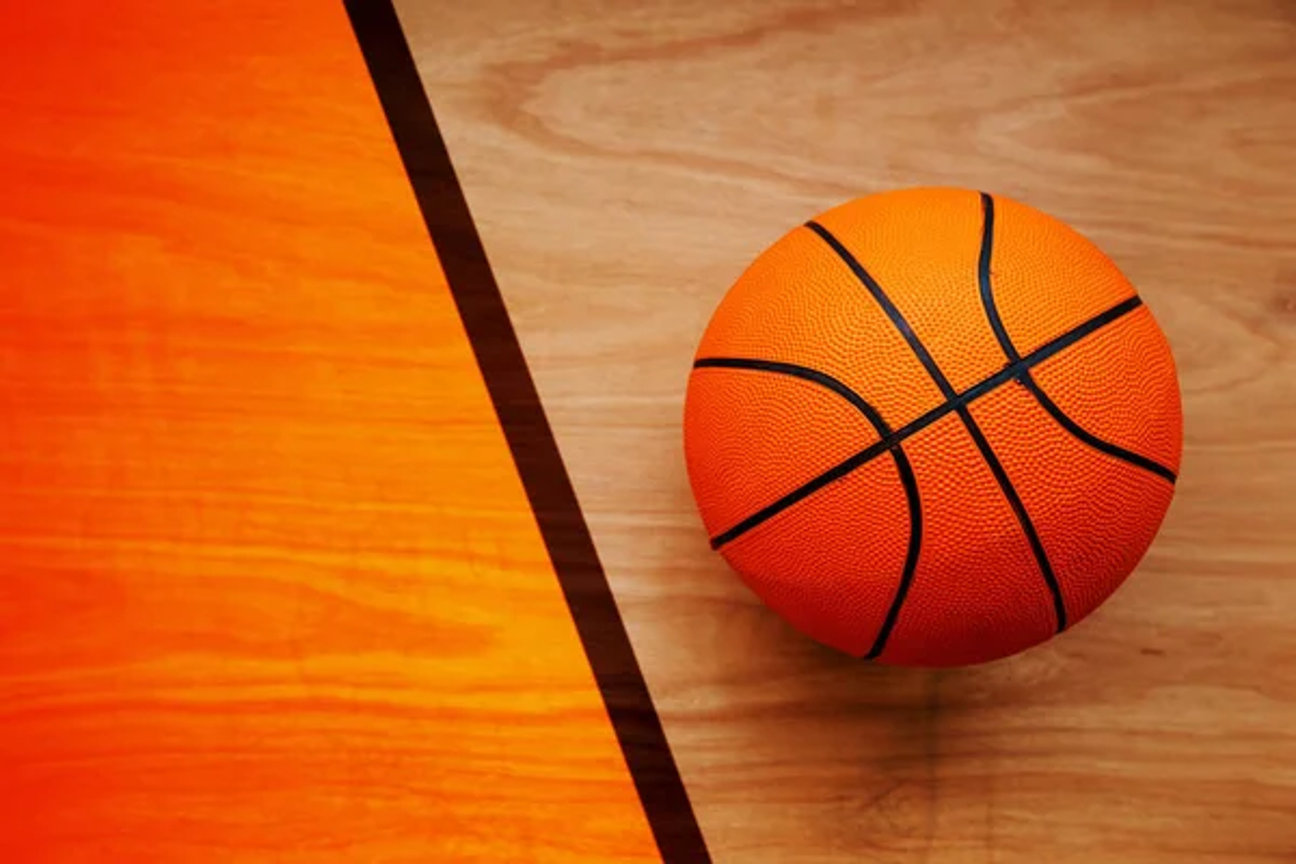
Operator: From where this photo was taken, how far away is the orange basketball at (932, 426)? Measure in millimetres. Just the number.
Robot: 901
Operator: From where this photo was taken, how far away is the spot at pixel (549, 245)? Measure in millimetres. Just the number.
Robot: 1143
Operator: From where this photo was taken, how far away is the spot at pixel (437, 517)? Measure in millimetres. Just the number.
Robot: 1099
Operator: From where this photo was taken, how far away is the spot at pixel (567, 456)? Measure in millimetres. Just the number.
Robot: 1111
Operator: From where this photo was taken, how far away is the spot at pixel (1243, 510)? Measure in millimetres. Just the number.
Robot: 1103
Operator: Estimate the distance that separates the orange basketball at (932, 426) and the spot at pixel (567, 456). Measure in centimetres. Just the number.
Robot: 27.8
